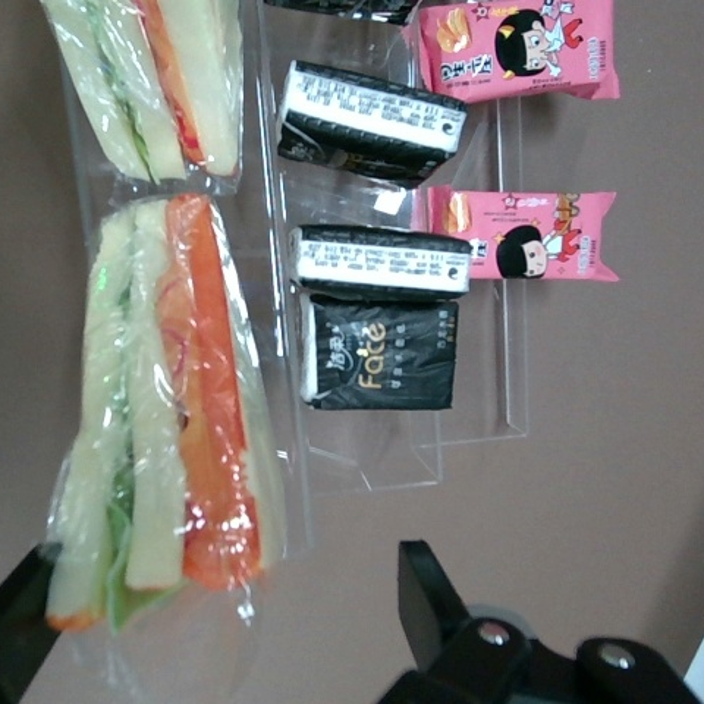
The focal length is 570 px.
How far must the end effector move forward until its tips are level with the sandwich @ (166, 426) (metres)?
around 0.005 metres
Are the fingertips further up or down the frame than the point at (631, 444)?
down
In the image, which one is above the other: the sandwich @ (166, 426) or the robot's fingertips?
the sandwich @ (166, 426)
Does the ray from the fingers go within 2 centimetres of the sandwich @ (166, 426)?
nope
